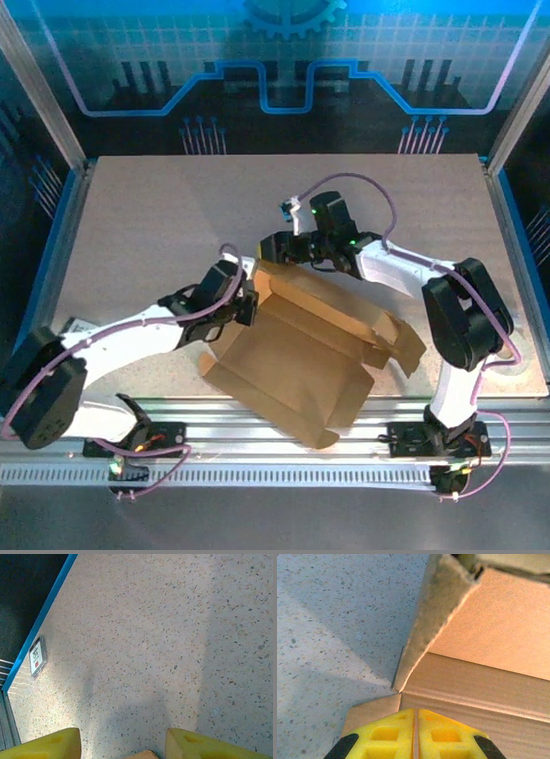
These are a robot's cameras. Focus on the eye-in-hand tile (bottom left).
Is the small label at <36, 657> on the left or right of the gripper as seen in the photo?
Left.

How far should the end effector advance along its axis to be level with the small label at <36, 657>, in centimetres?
37.1 centimetres.

